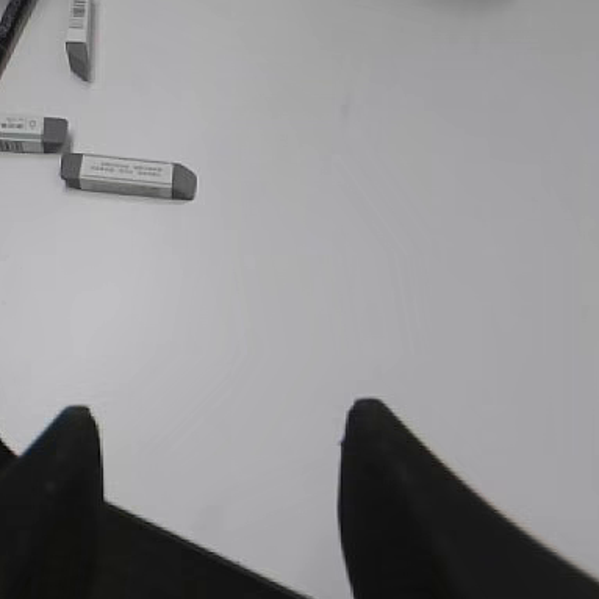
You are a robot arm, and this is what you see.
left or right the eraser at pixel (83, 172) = left
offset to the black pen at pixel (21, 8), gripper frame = left 10.2 cm, up 4.5 cm, forward 33.6 cm
